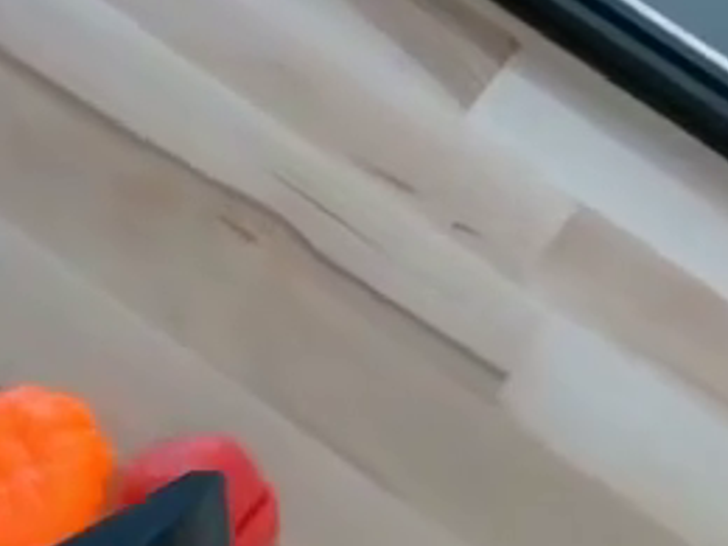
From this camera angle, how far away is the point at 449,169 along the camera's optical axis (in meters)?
0.344

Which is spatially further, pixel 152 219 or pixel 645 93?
pixel 645 93

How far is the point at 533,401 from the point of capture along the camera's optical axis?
1.022ft

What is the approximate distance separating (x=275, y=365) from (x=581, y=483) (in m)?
0.111

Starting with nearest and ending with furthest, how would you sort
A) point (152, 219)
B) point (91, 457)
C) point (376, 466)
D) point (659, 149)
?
1. point (91, 457)
2. point (376, 466)
3. point (152, 219)
4. point (659, 149)

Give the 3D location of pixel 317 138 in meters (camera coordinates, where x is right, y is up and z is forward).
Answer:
(-0.016, 0.049, 0.345)

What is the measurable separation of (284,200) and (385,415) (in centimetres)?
8.6

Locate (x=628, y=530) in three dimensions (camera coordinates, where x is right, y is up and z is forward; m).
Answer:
(0.090, -0.087, 0.296)

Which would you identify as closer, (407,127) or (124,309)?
(124,309)

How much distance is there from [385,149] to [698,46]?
0.446 ft

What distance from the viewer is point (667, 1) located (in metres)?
1.442

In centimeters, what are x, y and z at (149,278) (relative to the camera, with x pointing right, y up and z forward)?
(-7.2, -0.3, 32.0)

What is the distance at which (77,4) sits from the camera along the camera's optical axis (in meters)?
0.360

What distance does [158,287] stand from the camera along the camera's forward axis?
0.319m

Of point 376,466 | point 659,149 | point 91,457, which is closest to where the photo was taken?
point 91,457

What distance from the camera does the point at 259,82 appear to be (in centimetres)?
35.2

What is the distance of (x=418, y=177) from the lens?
34.2 centimetres

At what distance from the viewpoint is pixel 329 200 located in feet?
1.102

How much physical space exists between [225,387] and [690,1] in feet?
4.447

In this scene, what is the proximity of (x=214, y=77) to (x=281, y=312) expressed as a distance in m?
0.095

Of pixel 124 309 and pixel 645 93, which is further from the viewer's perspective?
pixel 645 93

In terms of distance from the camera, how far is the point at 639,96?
0.360m

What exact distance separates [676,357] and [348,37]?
0.568 ft
